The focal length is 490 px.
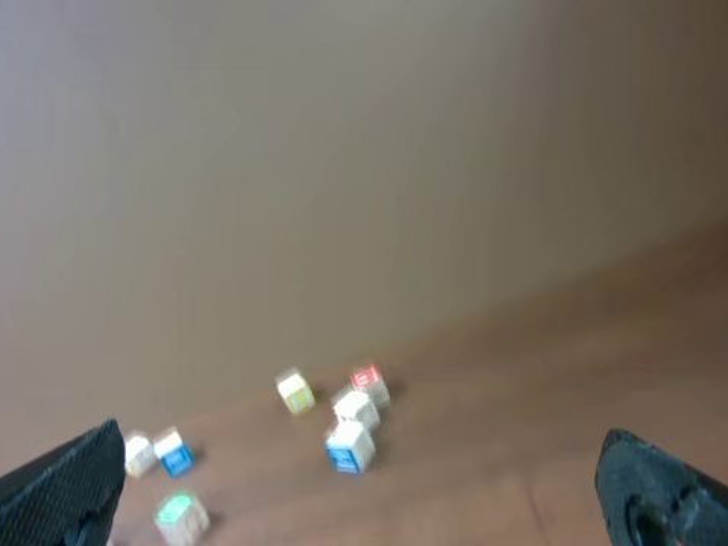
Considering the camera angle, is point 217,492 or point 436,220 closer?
point 217,492

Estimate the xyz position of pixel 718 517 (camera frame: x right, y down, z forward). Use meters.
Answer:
(0.047, 0.032, 0.065)

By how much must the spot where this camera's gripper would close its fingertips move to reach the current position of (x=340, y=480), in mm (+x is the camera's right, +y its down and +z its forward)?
(-20, 151, 346)

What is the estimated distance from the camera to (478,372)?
1.702 ft

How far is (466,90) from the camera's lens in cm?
57.4

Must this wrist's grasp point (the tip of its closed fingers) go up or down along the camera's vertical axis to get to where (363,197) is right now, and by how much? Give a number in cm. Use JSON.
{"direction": "up", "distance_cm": 12.7}

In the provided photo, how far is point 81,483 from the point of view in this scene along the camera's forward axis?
80 mm

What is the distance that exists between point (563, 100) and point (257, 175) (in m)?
0.38

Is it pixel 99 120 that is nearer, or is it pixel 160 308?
pixel 99 120

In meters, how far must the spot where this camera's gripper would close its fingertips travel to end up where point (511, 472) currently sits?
0.32

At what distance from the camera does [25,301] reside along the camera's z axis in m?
0.63

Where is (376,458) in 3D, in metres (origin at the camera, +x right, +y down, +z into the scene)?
(0.012, 0.170, 0.448)

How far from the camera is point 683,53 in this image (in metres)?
0.57

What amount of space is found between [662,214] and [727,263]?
0.11 m

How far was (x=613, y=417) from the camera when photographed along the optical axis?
38.7 cm

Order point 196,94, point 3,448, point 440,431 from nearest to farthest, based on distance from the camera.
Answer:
point 440,431 → point 196,94 → point 3,448

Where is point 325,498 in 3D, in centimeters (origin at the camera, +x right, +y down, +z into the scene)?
(-3.4, 19.6, 42.6)

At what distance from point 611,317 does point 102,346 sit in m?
0.62

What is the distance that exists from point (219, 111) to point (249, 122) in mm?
36

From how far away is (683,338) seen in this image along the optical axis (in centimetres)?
44.4

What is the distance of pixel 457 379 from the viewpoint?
1.700 ft

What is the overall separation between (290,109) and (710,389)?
19.30 inches

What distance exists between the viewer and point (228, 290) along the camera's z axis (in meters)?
0.63

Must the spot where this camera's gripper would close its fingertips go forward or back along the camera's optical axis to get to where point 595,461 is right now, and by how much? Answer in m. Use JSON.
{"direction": "forward", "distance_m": 0.260}

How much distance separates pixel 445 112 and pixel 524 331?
27.0 centimetres

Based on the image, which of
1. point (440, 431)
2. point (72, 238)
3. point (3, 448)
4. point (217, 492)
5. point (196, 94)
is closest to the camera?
point (440, 431)
